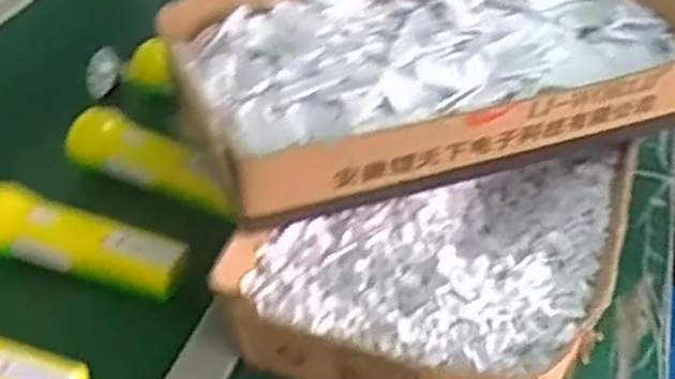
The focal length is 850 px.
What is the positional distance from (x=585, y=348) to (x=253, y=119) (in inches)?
10.85

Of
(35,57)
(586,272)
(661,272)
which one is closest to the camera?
(586,272)

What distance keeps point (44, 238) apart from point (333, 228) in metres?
0.220

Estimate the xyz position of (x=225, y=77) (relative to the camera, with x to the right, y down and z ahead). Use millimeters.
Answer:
(-81, -82, 640)

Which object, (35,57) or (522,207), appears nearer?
(522,207)

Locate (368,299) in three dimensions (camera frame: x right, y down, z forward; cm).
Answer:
(2.1, 7.5, 57.5)

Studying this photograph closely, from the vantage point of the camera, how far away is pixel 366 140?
585mm

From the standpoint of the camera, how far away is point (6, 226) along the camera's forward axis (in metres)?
0.663

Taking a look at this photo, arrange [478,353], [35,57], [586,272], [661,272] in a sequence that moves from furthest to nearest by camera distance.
1. [35,57]
2. [661,272]
3. [586,272]
4. [478,353]

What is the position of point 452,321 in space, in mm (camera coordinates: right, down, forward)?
(76, 87, 548)

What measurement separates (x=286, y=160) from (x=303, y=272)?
0.091m

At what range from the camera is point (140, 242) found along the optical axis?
0.656m

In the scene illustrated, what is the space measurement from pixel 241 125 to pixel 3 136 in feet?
1.530

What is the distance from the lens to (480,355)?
0.530 metres

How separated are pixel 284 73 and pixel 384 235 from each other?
142 millimetres

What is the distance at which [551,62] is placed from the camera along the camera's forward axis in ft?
2.242

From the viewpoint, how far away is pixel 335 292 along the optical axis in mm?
586

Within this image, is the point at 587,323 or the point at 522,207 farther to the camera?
the point at 522,207

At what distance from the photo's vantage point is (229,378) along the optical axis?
1.925ft

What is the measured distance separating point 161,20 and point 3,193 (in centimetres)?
18.2

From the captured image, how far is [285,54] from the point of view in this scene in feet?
2.179

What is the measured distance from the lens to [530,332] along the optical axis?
54.7 centimetres
